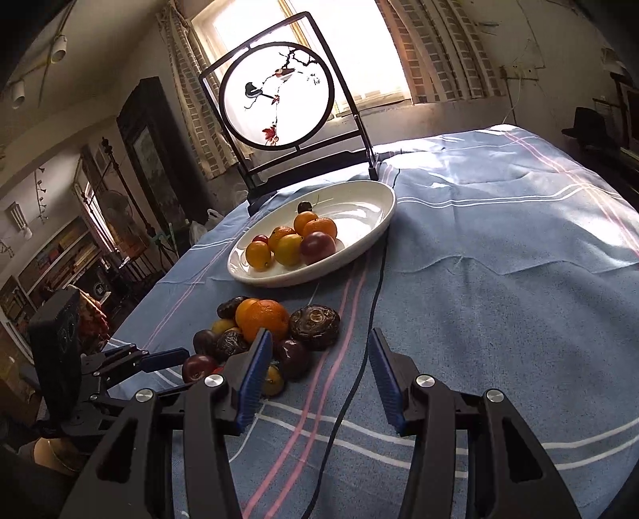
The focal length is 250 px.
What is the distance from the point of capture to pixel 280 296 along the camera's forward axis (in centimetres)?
27.9

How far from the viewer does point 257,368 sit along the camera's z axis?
0.306 ft

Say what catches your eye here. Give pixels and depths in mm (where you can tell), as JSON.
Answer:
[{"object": "black cable", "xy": [352, 393]}, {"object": "black stand", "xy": [276, 92], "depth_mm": 479}, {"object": "white plate", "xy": [360, 208], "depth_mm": 365}]

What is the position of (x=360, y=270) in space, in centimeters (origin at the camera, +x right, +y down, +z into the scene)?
(4.2, -0.1, 26.2)

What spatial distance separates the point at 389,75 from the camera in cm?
88.3

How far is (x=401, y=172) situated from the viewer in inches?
18.74

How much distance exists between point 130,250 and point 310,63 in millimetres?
3047

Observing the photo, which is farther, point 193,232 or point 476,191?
point 193,232

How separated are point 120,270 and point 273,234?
3.878 meters

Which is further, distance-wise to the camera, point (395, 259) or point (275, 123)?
point (275, 123)

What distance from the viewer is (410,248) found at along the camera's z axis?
0.249 meters

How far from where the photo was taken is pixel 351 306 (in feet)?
0.732

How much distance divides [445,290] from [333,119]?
1224 mm

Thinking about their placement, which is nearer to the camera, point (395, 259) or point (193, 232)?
point (395, 259)

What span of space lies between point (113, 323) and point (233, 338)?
3.725m

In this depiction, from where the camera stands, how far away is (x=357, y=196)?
385mm

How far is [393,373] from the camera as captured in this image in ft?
0.274

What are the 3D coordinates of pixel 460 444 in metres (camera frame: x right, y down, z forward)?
(0.074, 0.092, 0.090)
